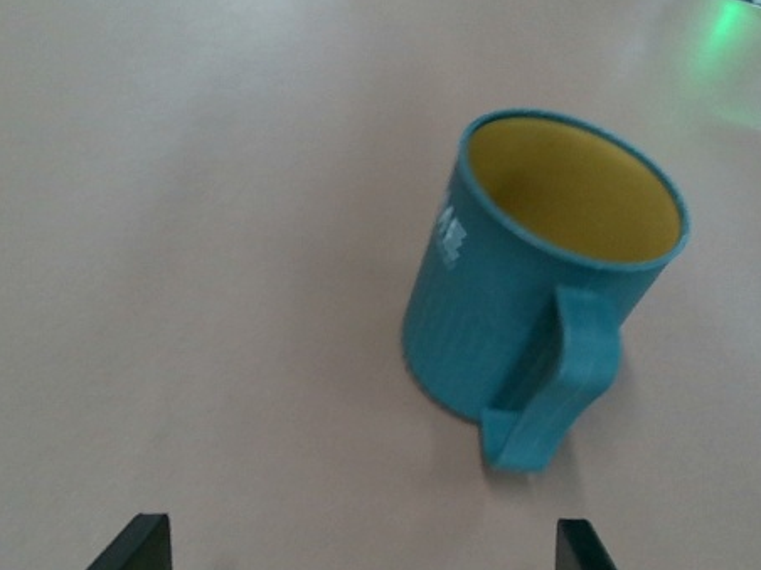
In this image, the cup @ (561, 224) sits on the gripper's right.
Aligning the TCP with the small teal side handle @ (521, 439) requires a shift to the right.
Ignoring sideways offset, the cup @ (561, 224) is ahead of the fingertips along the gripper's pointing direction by 10.7 cm.
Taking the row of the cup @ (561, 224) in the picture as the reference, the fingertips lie below it.
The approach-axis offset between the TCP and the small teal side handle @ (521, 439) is 5.1 cm.
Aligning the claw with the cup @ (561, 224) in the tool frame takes 7.2 cm right and 7.7 cm up.
